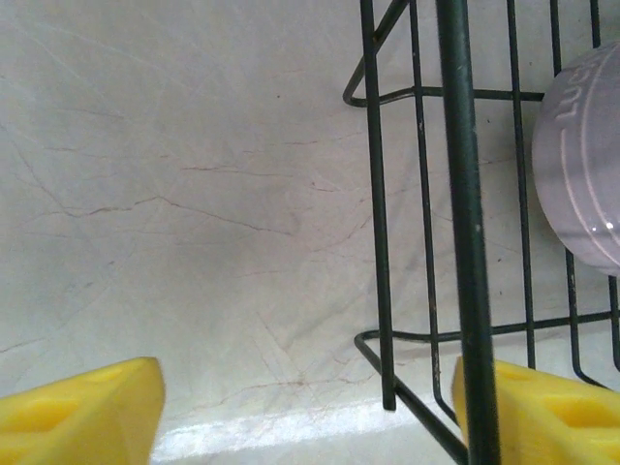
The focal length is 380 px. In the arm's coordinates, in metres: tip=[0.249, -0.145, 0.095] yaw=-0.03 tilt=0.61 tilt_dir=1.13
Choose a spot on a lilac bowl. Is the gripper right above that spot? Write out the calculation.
Lilac bowl: at (575, 145)
Spot straight below the gripper: (258, 330)
Offset right in the picture ~ 0.119 m
Offset up in the picture ~ 0.076 m
Picture right, in the arm's axes = (cos(yaw), sin(yaw)) = (cos(-0.03), sin(-0.03)) = (1.000, -0.030)
Picture up, in the arm's axes = (-sin(yaw), cos(yaw)) = (0.030, 1.000)
Move = offset right * picture right + offset up * picture up = 0.119 * (1.000, -0.030) + 0.076 * (0.030, 1.000) = (0.121, 0.072) m
New position = tip + move = (0.249, -0.145) + (0.121, 0.072) = (0.370, -0.073) m
Length of the move = sqrt(0.121**2 + 0.072**2) = 0.141 m
Lined up (within 0.02 m)? 0.141 >= 0.02, so no
